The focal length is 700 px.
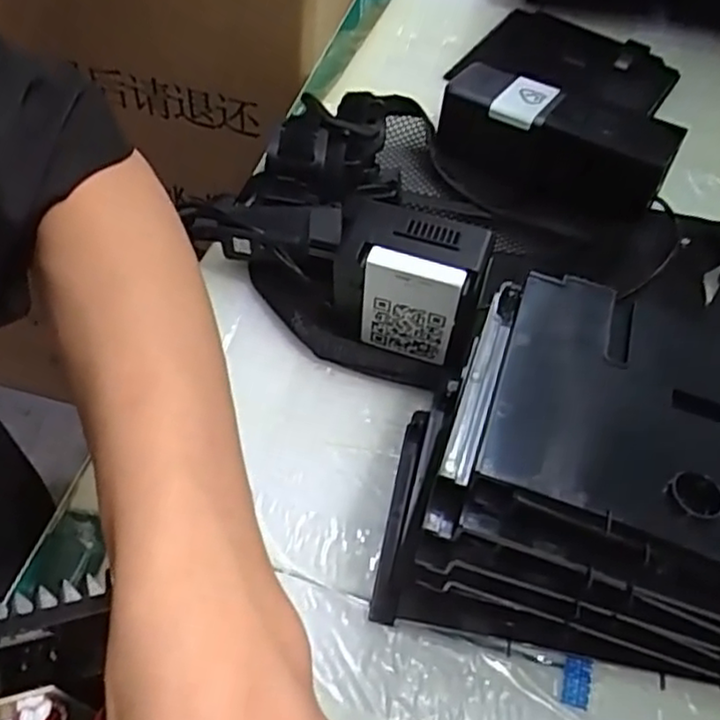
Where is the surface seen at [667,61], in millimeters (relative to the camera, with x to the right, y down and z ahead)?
(251, -243, 571)

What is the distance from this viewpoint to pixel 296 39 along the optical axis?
1.658ft

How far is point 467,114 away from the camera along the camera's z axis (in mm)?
478

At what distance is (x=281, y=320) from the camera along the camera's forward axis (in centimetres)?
41.7

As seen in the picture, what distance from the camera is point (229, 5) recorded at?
46.9 cm

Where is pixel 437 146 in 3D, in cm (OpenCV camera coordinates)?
(5.5, -15.3, 50.2)

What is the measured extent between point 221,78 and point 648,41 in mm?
355

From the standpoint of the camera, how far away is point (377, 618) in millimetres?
324

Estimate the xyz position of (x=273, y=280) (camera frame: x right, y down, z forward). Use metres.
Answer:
(-0.052, -0.048, 0.420)

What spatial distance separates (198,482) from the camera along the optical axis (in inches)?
7.21

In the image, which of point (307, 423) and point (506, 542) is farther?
point (307, 423)

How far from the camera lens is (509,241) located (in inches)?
18.17

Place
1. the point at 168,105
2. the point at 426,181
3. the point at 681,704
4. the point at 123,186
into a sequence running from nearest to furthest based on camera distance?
the point at 123,186 < the point at 681,704 < the point at 426,181 < the point at 168,105

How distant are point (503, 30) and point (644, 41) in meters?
0.118

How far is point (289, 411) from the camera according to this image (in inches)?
15.39

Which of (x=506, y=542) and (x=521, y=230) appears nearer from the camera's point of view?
(x=506, y=542)

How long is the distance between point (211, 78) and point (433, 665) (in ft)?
1.603

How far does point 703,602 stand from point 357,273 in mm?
217

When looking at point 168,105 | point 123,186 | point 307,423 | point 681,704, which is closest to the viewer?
point 123,186

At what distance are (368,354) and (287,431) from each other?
2.58 inches

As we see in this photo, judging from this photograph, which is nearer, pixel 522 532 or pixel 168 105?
pixel 522 532

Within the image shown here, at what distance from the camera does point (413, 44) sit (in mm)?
605

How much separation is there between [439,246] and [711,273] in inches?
8.09
